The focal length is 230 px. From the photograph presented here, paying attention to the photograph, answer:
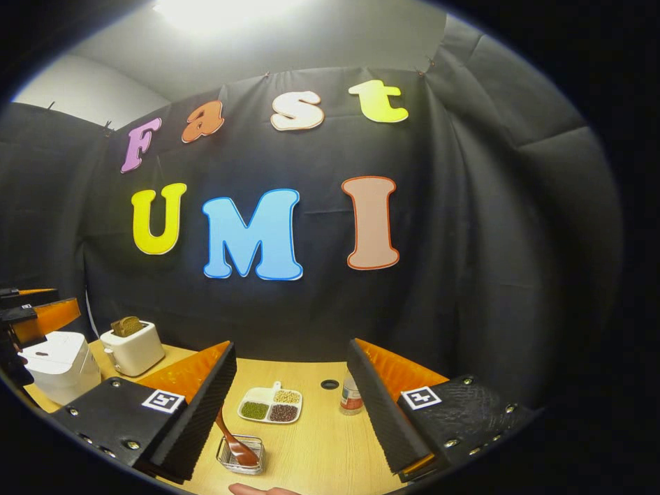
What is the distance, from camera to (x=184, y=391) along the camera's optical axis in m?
0.065

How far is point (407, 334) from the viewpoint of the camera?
2.082ft

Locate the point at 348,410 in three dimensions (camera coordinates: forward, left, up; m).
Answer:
(0.394, -0.067, -0.431)

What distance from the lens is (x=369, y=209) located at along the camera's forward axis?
24.81 inches

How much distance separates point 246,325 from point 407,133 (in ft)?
2.973

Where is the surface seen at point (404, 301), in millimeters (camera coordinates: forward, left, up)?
(637, -232, -183)

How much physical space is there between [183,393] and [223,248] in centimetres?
65.8

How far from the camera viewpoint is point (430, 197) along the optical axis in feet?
2.054

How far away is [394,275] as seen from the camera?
0.637 metres

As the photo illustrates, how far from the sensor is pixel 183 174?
2.202ft

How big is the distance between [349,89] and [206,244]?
0.849 meters

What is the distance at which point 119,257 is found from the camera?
665 millimetres

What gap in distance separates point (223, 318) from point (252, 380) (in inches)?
10.26

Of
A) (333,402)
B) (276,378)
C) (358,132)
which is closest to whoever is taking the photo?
(333,402)

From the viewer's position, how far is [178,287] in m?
0.665

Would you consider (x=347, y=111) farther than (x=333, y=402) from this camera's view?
Yes

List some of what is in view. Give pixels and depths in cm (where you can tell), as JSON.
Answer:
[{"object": "white rice cooker", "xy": [53, 364]}, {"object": "small clear holder", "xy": [242, 457]}, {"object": "small bottle", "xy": [350, 396], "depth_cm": 38.8}]

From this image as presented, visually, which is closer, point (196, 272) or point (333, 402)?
point (333, 402)
